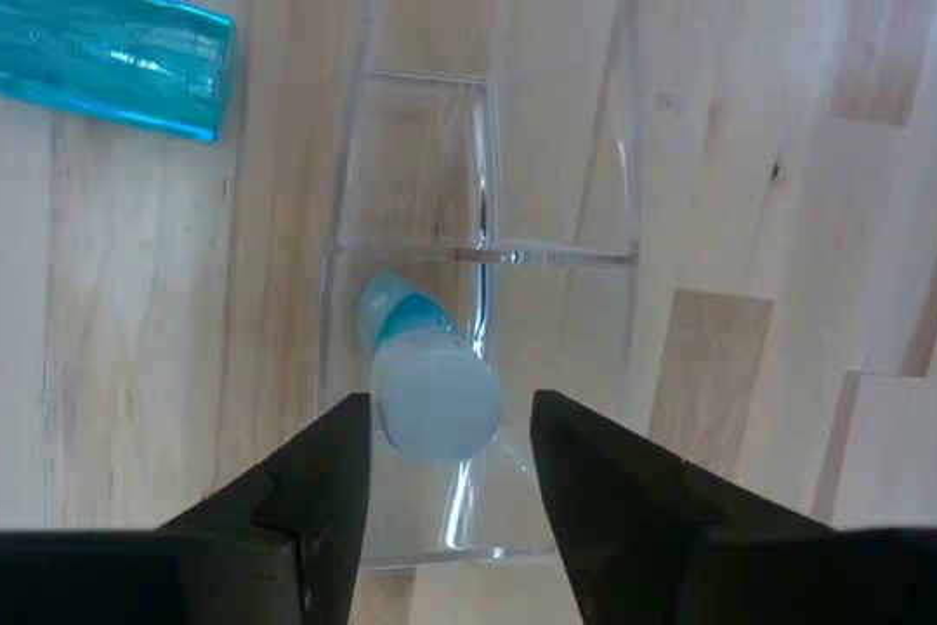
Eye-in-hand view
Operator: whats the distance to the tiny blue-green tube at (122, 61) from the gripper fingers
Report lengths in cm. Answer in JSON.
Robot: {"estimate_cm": 12.7}
